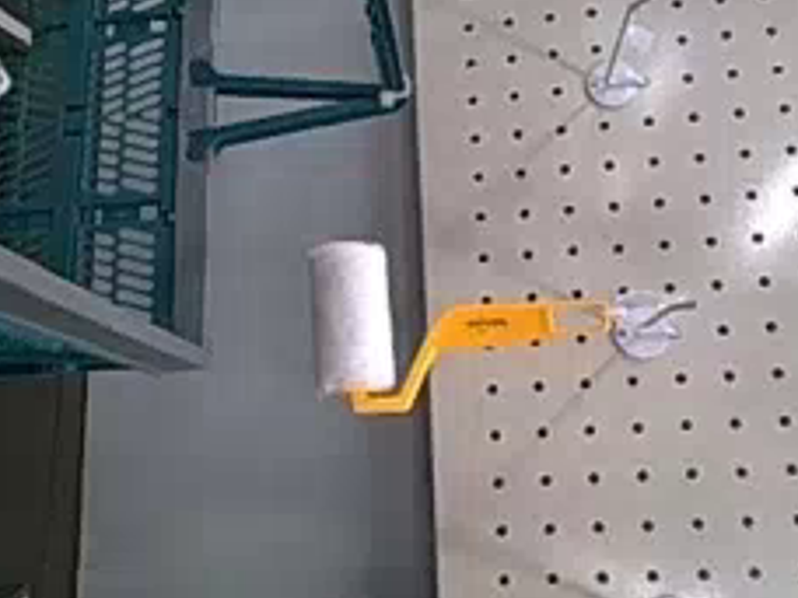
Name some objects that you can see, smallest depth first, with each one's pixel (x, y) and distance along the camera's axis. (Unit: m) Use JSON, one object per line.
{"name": "yellow paint roller", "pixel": [348, 278], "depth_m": 0.395}
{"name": "metal pegboard hook", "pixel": [645, 323], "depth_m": 0.460}

